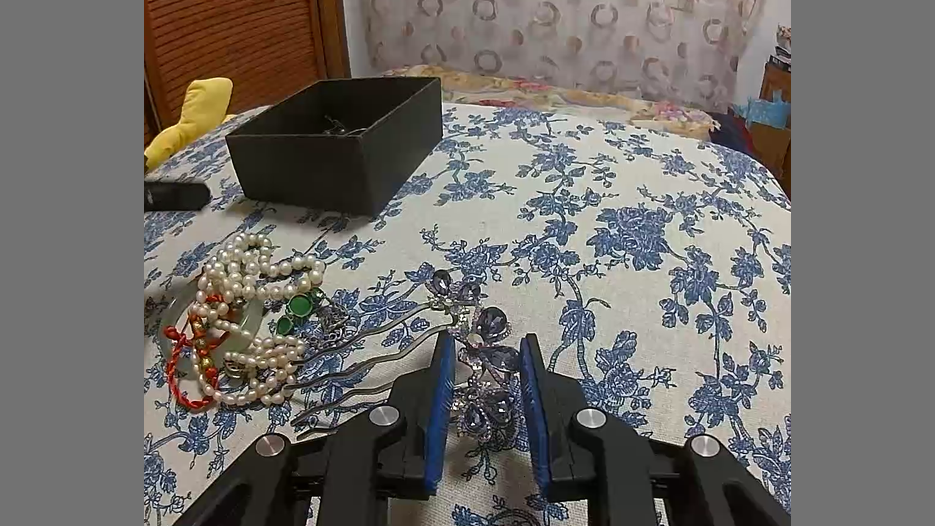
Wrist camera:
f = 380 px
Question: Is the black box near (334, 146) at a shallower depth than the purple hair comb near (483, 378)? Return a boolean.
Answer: false

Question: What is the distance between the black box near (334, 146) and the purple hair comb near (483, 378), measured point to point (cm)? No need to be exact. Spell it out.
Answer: sixteen centimetres

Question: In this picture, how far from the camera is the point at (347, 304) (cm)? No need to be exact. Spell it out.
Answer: eighteen centimetres

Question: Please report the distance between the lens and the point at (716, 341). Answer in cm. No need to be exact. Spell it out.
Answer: fifteen centimetres

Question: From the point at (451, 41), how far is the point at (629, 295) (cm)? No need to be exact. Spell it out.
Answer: two hundred sixteen centimetres

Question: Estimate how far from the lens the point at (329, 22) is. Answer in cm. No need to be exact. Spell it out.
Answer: one hundred twenty-three centimetres

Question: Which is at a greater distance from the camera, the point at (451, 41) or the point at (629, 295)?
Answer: the point at (451, 41)

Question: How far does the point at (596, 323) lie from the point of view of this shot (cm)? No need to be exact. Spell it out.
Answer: seventeen centimetres

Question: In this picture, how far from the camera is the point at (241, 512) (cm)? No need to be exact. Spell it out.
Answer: five centimetres

